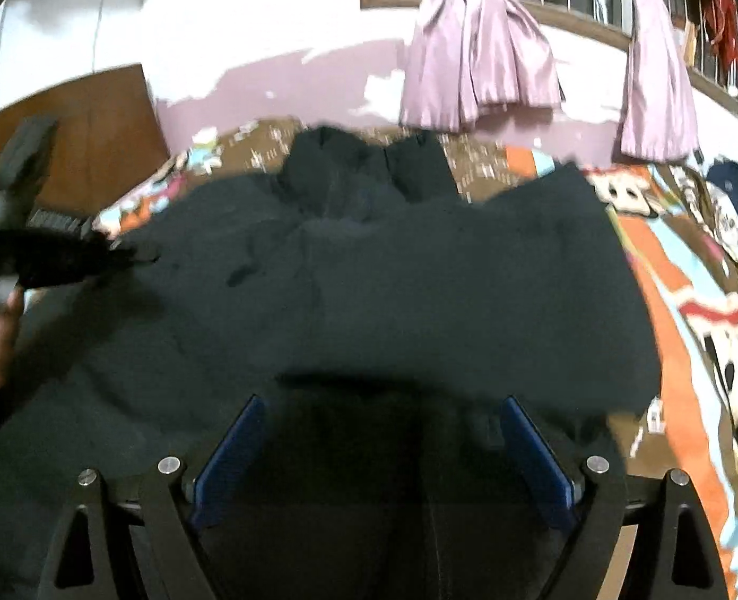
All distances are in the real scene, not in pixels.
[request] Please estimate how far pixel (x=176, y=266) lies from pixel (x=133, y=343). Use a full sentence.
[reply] The straight-line distance between pixel (x=176, y=266) and pixel (x=133, y=343) is 90mm.
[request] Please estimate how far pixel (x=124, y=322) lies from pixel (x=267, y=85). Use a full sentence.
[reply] The straight-line distance between pixel (x=124, y=322) and pixel (x=267, y=85) is 1055mm.
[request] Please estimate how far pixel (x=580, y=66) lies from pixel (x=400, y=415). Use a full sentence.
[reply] The straight-line distance between pixel (x=580, y=66) and pixel (x=400, y=415) is 1165mm.
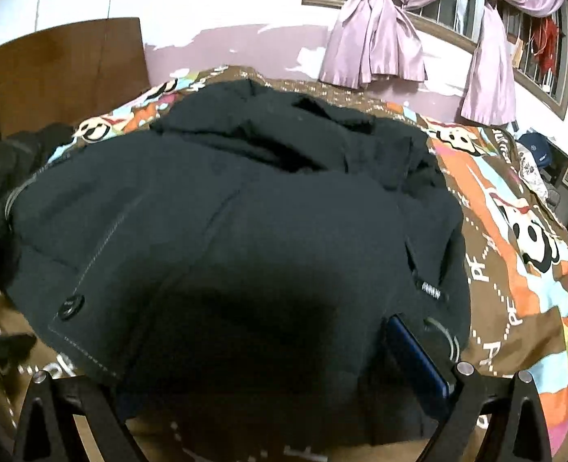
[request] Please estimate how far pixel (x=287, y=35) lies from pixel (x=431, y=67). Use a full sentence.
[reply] The straight-line distance between pixel (x=287, y=35) and pixel (x=431, y=67) is 730mm.
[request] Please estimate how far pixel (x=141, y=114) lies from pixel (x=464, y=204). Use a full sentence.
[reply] The straight-line distance between pixel (x=141, y=114) and pixel (x=464, y=204) is 898mm.
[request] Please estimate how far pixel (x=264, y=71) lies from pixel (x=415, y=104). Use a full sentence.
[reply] The straight-line distance between pixel (x=264, y=71) and pixel (x=415, y=104) is 787mm.
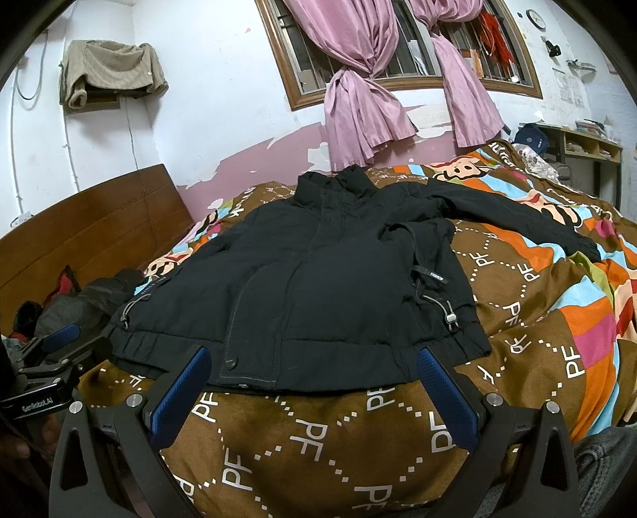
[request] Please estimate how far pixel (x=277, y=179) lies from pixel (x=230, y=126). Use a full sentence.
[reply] The straight-line distance between pixel (x=277, y=179) and pixel (x=230, y=126) is 446mm.
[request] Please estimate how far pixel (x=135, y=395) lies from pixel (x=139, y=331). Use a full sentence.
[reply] The straight-line distance between pixel (x=135, y=395) and pixel (x=139, y=331) is 192mm.
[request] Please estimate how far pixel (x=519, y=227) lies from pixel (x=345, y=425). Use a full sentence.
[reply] The straight-line distance between pixel (x=519, y=227) and pixel (x=345, y=425) is 439mm.
